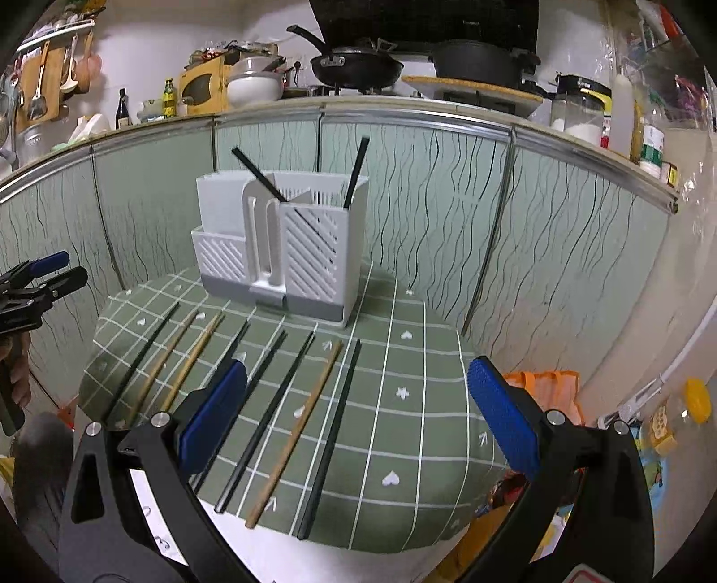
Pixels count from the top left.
- Along the viewing direction, how far away is the green checked cloth @ column 403, row 372 in cm? Return JSON.
- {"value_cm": 30.7}
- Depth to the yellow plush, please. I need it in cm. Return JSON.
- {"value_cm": null}
- What distance is there between point column 306, row 366 and point column 517, row 285 in cm? Return JSON.
- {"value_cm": 49.4}
- Figure out whether point column 385, row 518 or point column 378, row 392 is nearer the camera. Return JSON.
- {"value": "point column 385, row 518"}
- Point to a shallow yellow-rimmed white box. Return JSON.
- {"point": null}
